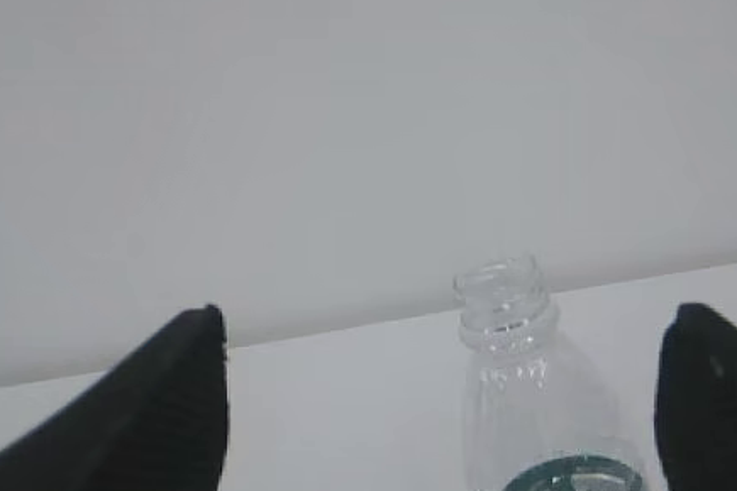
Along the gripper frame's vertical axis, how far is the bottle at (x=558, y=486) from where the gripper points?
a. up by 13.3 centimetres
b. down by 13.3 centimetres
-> b.
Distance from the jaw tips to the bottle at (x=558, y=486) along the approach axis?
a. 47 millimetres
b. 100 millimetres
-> b.
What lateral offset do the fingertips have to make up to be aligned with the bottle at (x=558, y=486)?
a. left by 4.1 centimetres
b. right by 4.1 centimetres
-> b.
